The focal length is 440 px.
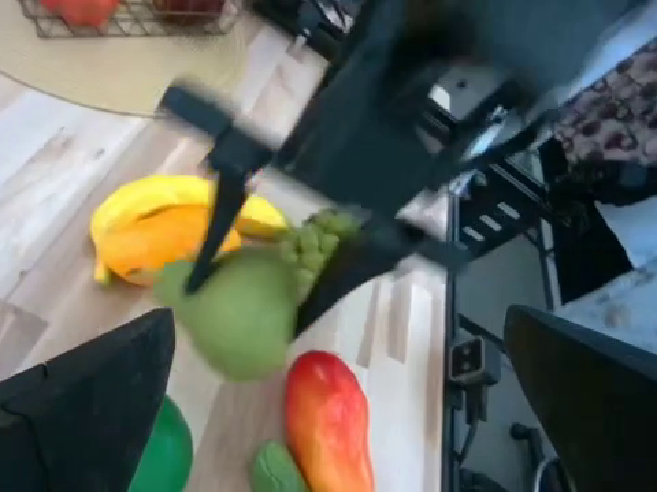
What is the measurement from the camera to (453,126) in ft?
2.57

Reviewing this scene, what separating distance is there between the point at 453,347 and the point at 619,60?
346.7 cm

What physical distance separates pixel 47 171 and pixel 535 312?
38.0 centimetres

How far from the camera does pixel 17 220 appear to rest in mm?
316

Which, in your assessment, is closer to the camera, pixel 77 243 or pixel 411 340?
pixel 77 243

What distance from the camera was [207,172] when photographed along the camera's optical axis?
17.57 inches

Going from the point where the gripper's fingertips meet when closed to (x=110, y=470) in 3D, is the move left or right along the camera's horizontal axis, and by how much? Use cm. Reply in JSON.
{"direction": "left", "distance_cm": 4.2}

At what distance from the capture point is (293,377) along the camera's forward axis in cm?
35.8

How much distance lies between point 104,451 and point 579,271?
2.69m

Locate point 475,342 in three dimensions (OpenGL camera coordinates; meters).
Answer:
(0.156, -0.103, -0.482)

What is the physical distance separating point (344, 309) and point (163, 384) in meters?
0.37

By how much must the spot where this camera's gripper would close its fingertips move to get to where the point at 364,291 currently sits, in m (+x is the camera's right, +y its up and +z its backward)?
(0.036, -0.030, -0.381)

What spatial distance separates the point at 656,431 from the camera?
0.227 ft

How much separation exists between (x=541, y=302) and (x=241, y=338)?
2.60 m

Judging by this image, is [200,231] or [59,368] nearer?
[59,368]

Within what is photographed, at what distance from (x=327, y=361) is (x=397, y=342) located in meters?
0.14

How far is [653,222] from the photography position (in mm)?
2181

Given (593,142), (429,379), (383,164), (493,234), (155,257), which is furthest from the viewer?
(593,142)

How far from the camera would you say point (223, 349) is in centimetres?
24.0

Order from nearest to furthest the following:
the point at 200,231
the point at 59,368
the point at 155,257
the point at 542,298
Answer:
the point at 59,368 → the point at 155,257 → the point at 200,231 → the point at 542,298

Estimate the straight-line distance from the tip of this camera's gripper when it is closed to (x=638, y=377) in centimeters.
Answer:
5.9

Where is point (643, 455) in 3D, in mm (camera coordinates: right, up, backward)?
(49, -33, -72)

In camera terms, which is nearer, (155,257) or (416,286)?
(155,257)

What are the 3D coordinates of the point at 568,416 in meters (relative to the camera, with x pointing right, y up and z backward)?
(0.046, -0.033, -0.088)

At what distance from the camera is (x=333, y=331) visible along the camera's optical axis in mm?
437

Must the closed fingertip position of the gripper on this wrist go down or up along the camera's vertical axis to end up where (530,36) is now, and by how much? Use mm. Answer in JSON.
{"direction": "up", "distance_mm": 94}

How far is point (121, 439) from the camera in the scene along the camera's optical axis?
0.259 feet
